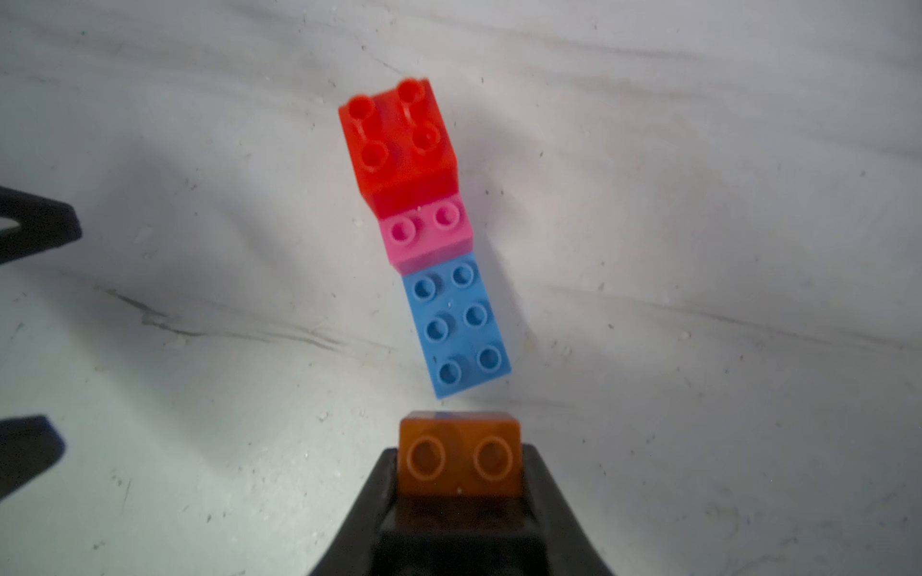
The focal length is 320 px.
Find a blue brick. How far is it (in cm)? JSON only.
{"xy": [446, 293], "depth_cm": 13.1}
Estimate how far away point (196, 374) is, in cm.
14.6
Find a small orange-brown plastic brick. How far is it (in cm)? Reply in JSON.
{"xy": [459, 452], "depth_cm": 8.0}
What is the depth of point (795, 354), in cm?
14.5
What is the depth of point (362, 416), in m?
0.14
